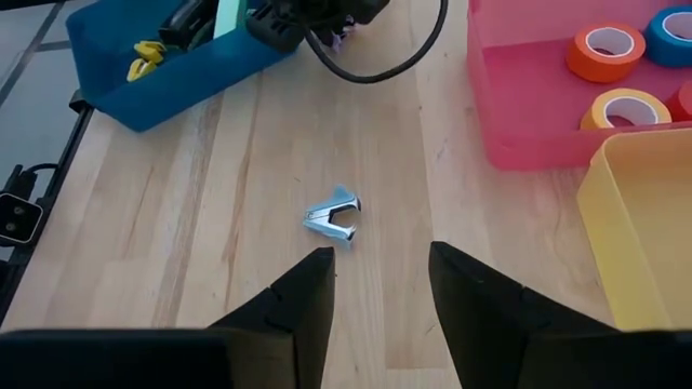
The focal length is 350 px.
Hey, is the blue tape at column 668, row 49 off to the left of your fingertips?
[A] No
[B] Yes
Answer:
[A] No
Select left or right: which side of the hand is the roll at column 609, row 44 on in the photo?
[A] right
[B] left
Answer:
[A] right
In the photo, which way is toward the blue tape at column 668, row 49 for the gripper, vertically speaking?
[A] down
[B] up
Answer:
[B] up
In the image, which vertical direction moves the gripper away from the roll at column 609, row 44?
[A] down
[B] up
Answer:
[A] down
